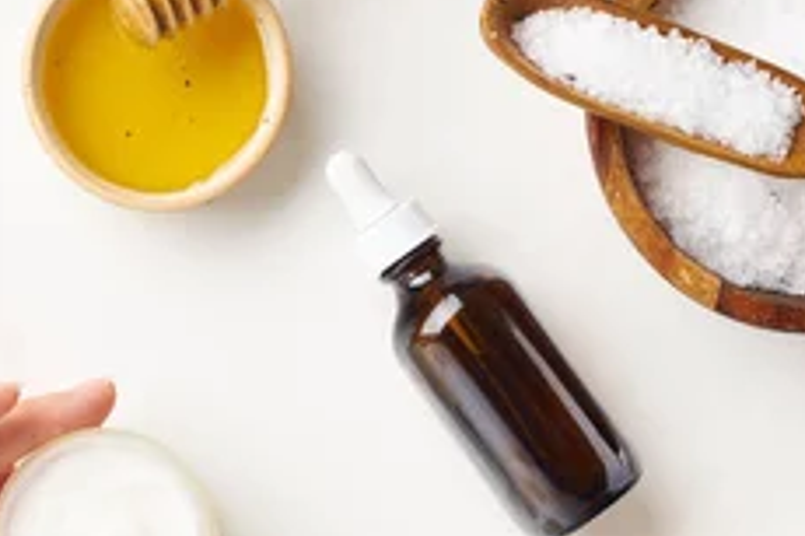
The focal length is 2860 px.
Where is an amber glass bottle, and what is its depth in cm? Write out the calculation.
Location: (491, 369)
Edges: (337, 155), (596, 516)
Size in pixels = √((596 - 337)² + (516 - 155)²) = 444 px
Actual size ≈ 10.8 cm
Distance from the camera = focal length · actual size / size in pixels = 2860 · 10.8 / 444 = 69.6 cm
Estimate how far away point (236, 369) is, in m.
0.718
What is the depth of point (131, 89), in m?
0.705
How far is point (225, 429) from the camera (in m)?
0.718
